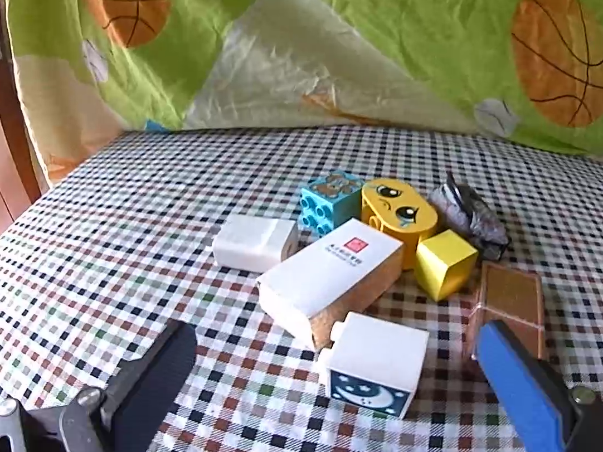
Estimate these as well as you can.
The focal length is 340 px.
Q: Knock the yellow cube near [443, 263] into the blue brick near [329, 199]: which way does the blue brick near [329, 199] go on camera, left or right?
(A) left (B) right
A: (A) left
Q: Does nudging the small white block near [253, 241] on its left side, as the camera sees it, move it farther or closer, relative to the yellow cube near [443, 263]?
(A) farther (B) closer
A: (B) closer
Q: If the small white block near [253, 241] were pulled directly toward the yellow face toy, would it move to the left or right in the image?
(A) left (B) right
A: (B) right
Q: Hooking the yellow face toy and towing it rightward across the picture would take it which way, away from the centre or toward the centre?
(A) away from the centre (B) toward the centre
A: (A) away from the centre
